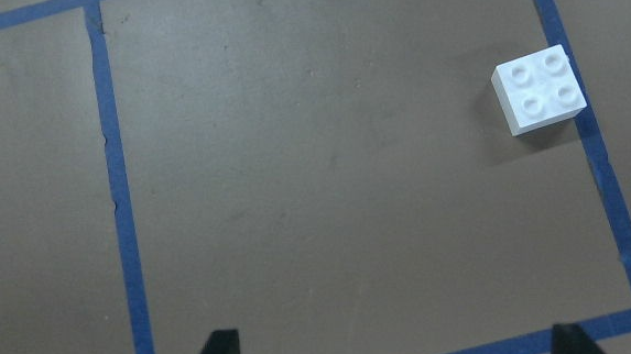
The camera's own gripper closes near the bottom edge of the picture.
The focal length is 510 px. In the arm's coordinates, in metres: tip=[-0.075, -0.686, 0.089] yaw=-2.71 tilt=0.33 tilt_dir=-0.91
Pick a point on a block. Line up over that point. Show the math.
Block: pixel (536, 87)
Spot straight below the gripper: (396, 317)
Offset right in the image ≈ 0.069 m
Offset up in the image ≈ 0.104 m
Image right, in the arm's axes = (cos(yaw), sin(yaw)) = (cos(-2.71), sin(-2.71)) = (-0.908, -0.418)
Image up, in the arm's axes = (-sin(yaw), cos(yaw)) = (0.418, -0.908)
Move = offset right × image right + offset up × image up = 0.069 × (-0.908, -0.418) + 0.104 × (0.418, -0.908) = (-0.019, -0.123) m
New position = tip + move = (-0.075, -0.686) + (-0.019, -0.123) = (-0.094, -0.809) m
Length of the move = √((-0.019)² + (-0.123)²) = 0.124 m
Lined up already (within 0.02 m)? 0.124 ≥ 0.02, so no
